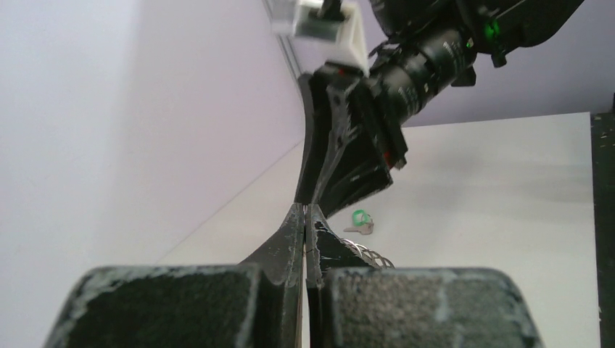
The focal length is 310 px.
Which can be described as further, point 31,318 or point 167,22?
point 167,22

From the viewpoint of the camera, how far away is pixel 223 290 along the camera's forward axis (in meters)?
0.032

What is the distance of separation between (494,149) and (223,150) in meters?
0.597

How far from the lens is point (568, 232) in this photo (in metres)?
0.374

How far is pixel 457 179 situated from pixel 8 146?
28.95 inches

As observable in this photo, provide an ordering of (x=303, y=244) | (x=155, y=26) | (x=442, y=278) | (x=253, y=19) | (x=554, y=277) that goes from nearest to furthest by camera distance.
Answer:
1. (x=442, y=278)
2. (x=303, y=244)
3. (x=554, y=277)
4. (x=155, y=26)
5. (x=253, y=19)

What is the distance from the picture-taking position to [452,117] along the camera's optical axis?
2.549ft

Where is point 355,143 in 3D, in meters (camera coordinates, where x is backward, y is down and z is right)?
(-0.245, -0.025, 0.036)

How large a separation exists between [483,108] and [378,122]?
61.4cm

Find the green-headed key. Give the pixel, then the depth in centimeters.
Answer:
[360, 218], 53.8 centimeters

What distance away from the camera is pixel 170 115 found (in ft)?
2.224

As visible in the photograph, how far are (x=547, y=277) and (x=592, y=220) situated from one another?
0.361 ft

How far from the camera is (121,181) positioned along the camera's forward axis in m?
0.609

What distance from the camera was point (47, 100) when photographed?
0.520 m

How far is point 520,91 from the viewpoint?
0.668 m

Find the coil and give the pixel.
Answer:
(366, 254)

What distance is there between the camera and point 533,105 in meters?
0.667

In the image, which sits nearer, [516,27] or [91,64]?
[516,27]

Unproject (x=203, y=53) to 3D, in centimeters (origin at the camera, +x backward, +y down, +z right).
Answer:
(-73.4, -29.0, -25.2)
